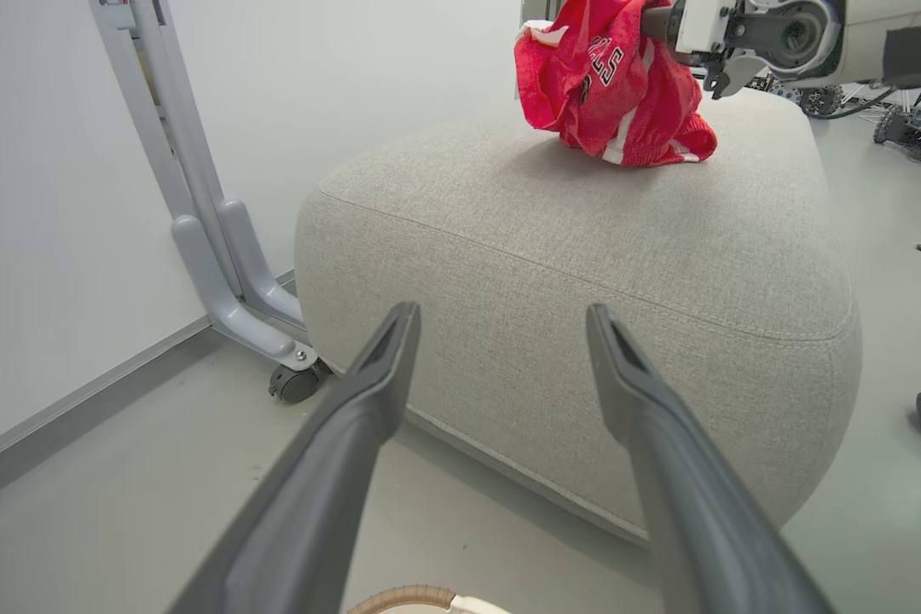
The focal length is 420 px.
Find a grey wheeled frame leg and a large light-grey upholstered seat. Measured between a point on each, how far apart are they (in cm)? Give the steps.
Grey wheeled frame leg: at (216, 286), depth ~ 61.6 cm
Large light-grey upholstered seat: at (584, 280), depth ~ 31.6 cm
Gap across the image ~ 48.3 cm
Depth gap = 61.6 - 31.6 = 30.0 cm
Straight-line distance = sqrt(gap across the image**2 + depth gap**2) = sqrt(48.3**2 + 30.0**2) = 56.9 cm
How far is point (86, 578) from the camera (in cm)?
39.7
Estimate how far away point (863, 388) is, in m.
0.688
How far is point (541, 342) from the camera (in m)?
0.326
